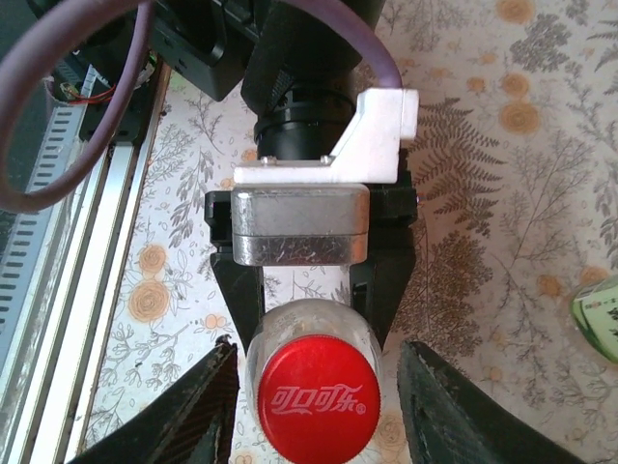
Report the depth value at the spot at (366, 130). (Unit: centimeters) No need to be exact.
Roughly 12 cm from the viewpoint.
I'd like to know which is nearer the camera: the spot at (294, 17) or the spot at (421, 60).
Looks like the spot at (294, 17).
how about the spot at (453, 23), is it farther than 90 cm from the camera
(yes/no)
No.
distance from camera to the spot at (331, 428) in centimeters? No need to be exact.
Maybe 9 cm.
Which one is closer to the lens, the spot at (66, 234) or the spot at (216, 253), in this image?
The closer one is the spot at (216, 253).
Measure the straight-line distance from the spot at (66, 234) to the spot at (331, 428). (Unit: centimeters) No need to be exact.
That's roughly 39 cm.
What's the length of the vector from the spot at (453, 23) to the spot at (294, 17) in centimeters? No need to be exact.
37 cm or so.
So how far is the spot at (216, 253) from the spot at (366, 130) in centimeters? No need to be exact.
9 cm
